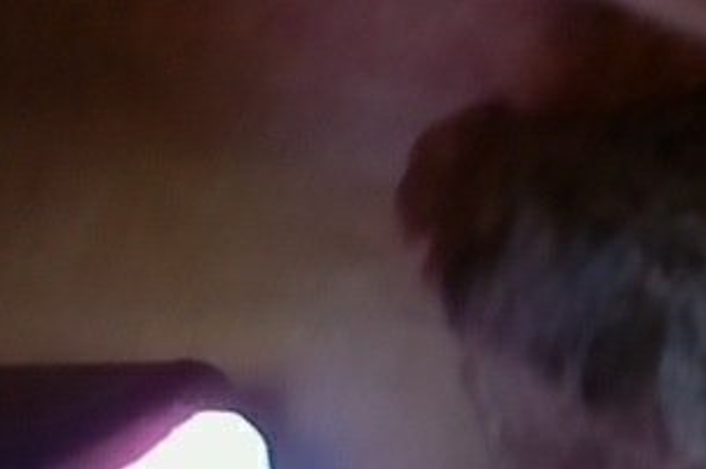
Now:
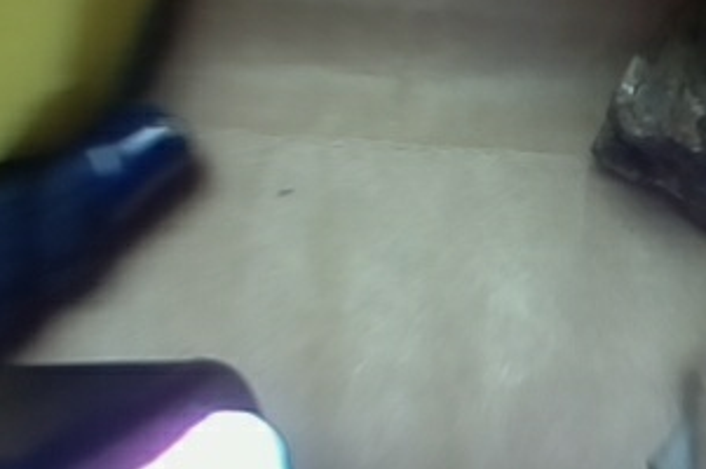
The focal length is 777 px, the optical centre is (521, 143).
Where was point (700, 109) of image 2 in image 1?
moved
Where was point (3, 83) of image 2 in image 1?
out of view
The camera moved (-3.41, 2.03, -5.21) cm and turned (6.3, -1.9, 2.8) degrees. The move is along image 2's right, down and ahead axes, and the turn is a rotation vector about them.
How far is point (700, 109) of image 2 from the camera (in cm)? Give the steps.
Match in image 1: it moved, so can't triangulate
Estimated depth ~ 10.5 cm
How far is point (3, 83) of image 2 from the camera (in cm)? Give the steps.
Match in image 1: out of view, so can't triangulate
Estimated depth ~ 8.9 cm
